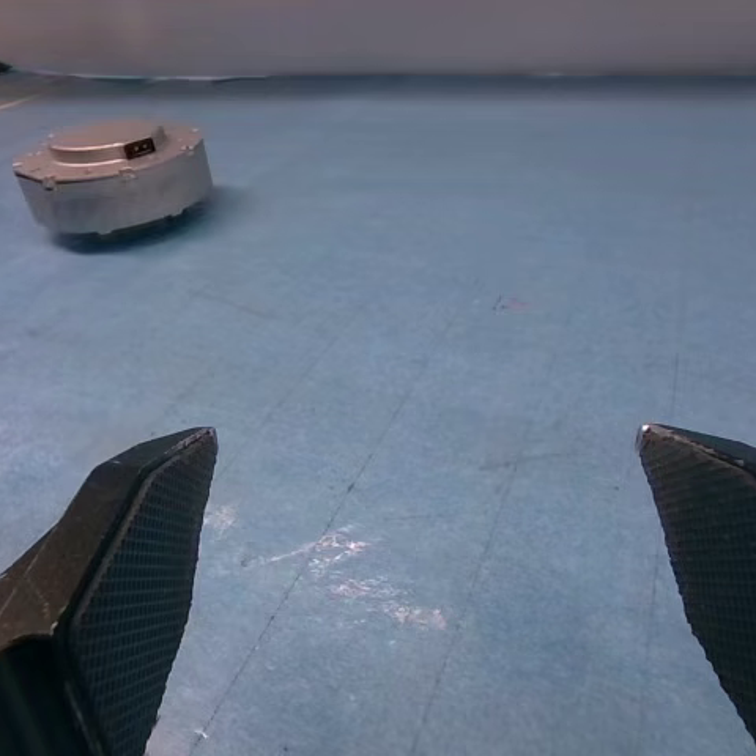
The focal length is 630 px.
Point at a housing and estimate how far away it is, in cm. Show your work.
Pixel: (114, 175)
Edge pixels: (26, 197), (204, 152)
Apparent size = √((204 − 26)² + (197 − 152)²) = 184 px
True size ≈ 9.0 cm
Distance from the camera = focal length × true size / apparent size = 630 × 9.0 / 184 = 30.8 cm
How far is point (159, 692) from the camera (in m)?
0.077
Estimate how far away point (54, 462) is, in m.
0.186
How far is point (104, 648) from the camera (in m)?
0.064
